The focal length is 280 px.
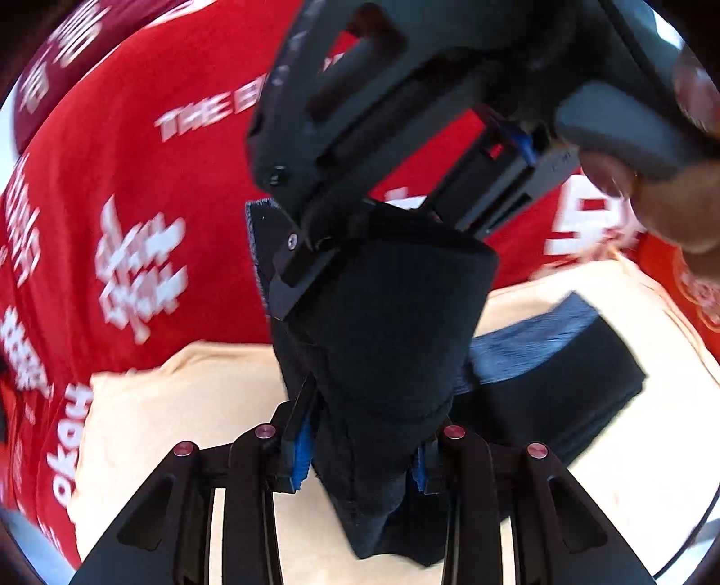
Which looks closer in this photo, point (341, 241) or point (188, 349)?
point (341, 241)

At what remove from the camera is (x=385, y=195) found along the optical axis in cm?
28.4

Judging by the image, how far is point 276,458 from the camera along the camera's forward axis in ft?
0.244

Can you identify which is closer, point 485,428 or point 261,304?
point 485,428

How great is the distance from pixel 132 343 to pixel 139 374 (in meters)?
0.070

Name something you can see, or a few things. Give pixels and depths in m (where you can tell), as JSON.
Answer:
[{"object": "peach cloth", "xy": [180, 419], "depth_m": 0.307}, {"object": "dark pants", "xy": [383, 324]}, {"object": "red cloth", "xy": [113, 180]}]

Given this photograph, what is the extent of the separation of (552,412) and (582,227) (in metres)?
0.285

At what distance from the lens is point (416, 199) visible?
0.284m

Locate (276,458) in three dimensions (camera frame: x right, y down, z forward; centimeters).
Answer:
(-2.7, 4.7, 7.4)

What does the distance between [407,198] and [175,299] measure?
0.319 m

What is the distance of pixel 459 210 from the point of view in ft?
0.301

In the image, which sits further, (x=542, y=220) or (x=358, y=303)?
(x=542, y=220)

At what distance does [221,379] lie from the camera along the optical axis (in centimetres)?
34.9

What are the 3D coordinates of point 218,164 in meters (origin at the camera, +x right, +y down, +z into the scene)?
(-0.167, -0.165, 0.261)

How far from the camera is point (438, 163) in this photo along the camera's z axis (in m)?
0.266

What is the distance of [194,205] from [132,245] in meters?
0.117

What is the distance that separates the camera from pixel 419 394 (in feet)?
0.258

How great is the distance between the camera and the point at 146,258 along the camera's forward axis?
0.930ft
